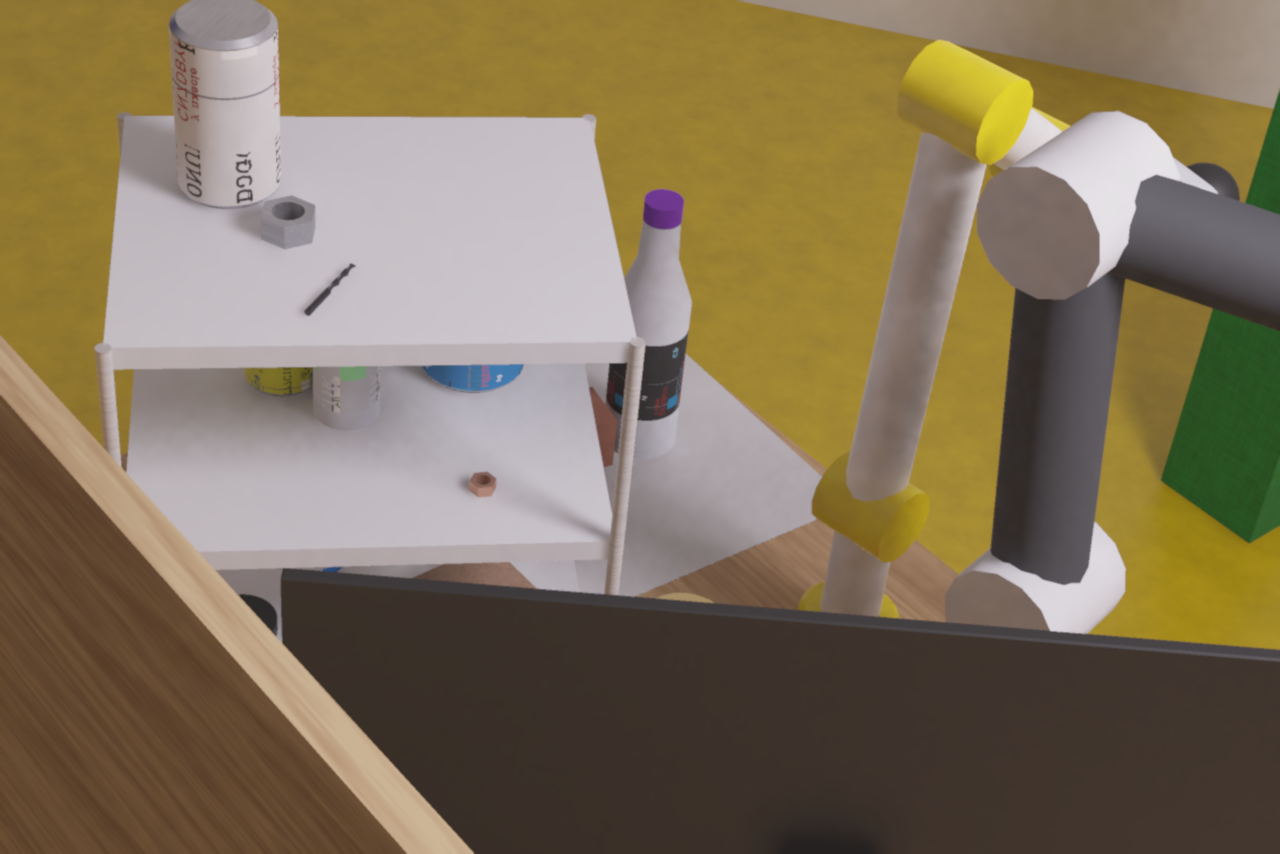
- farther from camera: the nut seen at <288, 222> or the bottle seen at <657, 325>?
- the bottle
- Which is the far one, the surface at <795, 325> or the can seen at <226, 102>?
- the surface at <795, 325>
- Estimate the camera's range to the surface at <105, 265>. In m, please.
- approximately 3.19m
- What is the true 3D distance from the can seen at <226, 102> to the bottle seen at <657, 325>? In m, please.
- approximately 0.46m
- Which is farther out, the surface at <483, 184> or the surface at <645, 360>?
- the surface at <645, 360>
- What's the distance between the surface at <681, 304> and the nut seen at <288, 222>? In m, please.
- approximately 0.42m
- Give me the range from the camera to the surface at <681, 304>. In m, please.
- approximately 1.71m
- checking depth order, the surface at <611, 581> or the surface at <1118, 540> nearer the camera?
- the surface at <611, 581>
